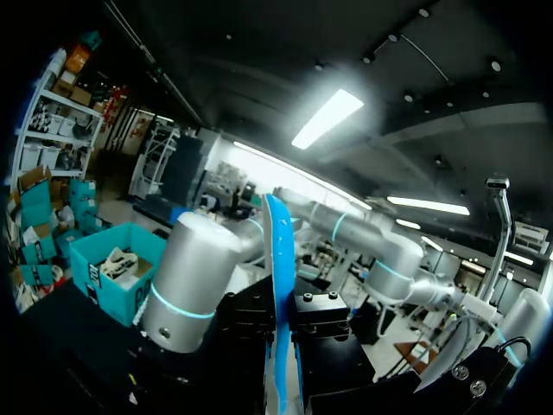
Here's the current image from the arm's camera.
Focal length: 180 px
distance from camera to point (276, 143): 4.68m
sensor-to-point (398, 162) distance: 2.94m
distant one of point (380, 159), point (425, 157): point (380, 159)
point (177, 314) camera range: 0.17m
